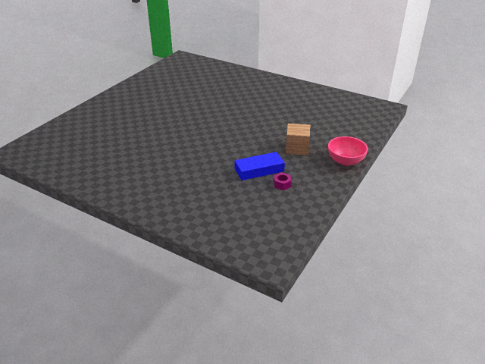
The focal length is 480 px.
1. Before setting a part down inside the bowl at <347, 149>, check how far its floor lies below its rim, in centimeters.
3.1
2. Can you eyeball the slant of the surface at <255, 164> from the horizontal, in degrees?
1
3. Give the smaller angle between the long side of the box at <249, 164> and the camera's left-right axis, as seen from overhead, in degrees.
20
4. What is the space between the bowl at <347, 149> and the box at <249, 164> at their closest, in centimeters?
9.8
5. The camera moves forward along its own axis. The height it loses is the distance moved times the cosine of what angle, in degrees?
53
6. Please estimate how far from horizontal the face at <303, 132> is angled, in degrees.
2
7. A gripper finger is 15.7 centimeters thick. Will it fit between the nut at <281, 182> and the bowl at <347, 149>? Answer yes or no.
no
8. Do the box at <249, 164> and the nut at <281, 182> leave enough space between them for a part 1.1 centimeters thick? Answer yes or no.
yes
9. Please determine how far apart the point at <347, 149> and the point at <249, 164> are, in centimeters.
22.2
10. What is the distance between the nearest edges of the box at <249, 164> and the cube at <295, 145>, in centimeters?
3.4
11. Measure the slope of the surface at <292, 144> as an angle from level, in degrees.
90
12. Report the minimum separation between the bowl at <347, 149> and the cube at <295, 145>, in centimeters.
4.0
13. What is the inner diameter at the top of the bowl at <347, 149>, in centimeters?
7.5
